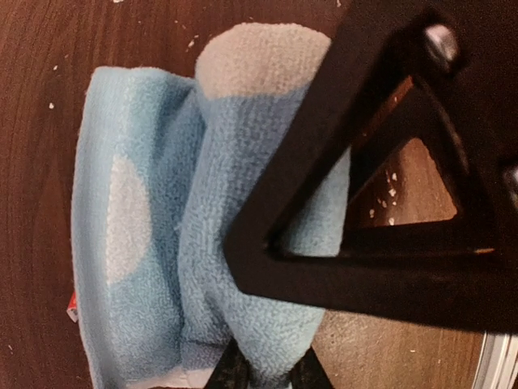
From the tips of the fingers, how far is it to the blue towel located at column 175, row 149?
around 0.080 m

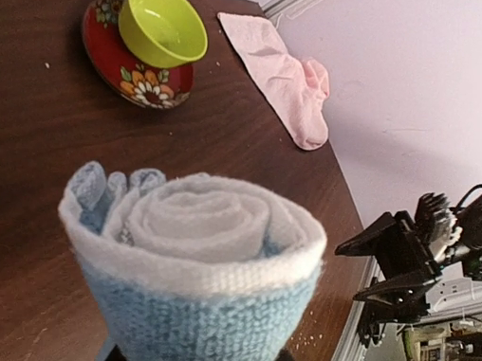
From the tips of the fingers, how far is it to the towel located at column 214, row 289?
around 0.049 m

